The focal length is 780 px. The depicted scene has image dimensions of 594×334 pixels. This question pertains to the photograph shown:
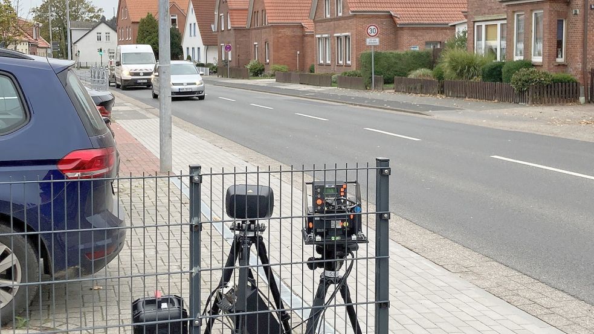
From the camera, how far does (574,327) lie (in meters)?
5.30

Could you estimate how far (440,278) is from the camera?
255 inches

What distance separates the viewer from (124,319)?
16.5ft

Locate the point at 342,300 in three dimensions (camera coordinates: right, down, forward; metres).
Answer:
(0.34, 1.01, 5.88)

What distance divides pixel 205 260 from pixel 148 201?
9.28 ft

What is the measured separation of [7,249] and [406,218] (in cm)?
526

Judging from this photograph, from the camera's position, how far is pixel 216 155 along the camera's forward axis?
14234mm

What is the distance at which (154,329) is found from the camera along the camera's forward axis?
170 inches

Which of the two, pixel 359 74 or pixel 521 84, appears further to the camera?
pixel 359 74

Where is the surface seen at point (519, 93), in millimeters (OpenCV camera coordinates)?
(7565, -2487, 26469)

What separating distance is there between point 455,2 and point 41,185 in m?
48.3

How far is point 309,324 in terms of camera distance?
14.3ft

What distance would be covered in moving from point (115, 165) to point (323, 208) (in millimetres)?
2217

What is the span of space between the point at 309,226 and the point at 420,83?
1160 inches

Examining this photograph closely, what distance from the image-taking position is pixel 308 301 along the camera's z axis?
5.74m

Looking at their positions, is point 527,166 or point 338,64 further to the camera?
point 338,64

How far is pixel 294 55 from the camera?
6231 cm

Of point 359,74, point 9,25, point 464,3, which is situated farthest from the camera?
point 464,3

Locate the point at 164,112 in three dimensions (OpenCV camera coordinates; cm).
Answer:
(-213, -88, 1249)

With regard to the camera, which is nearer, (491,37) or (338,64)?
(491,37)

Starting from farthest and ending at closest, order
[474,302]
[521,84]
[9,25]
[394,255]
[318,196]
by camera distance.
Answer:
[521,84]
[9,25]
[394,255]
[474,302]
[318,196]

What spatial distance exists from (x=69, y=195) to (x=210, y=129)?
14996 millimetres

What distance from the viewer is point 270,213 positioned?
4.23 meters
